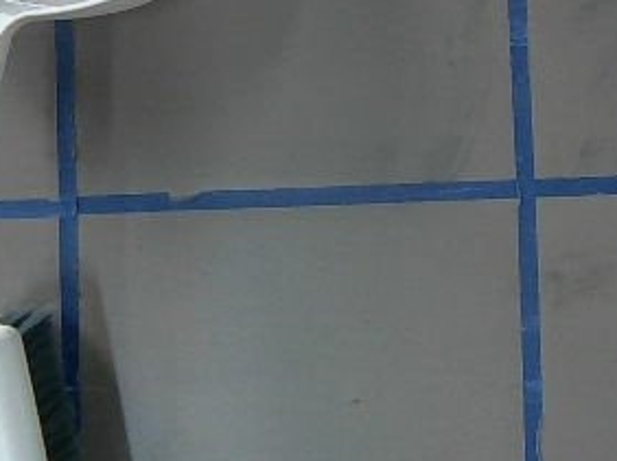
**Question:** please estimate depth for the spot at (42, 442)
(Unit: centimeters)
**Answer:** 53.0 centimeters.

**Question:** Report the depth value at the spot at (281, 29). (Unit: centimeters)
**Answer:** 53.9 centimeters.

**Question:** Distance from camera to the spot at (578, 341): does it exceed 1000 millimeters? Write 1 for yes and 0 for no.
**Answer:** 0

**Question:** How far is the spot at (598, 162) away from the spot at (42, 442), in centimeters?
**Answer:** 31.1 centimeters.

